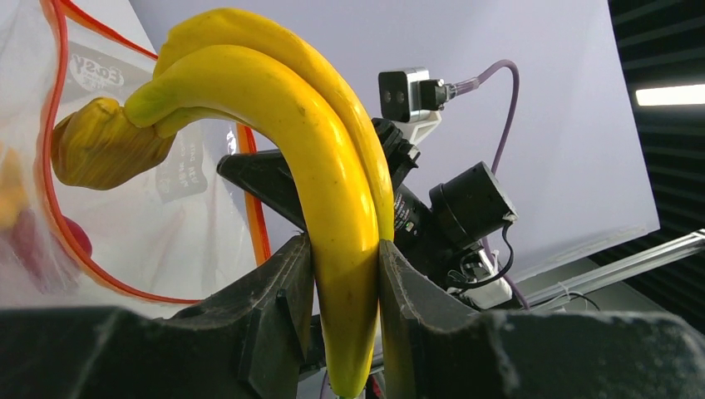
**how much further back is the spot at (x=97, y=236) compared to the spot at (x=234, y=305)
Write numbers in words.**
Thirty-three centimetres.

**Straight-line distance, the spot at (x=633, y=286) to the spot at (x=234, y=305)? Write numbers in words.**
Three hundred fifty-one centimetres.

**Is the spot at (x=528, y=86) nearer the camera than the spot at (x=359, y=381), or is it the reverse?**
The spot at (x=359, y=381).

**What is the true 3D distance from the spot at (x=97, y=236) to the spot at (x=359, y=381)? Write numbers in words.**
Forty centimetres.

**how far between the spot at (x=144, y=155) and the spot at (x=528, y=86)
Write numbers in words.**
Eighty-three centimetres.

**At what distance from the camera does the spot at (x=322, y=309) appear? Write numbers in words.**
Fourteen centimetres.

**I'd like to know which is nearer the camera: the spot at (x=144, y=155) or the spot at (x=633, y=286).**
The spot at (x=144, y=155).

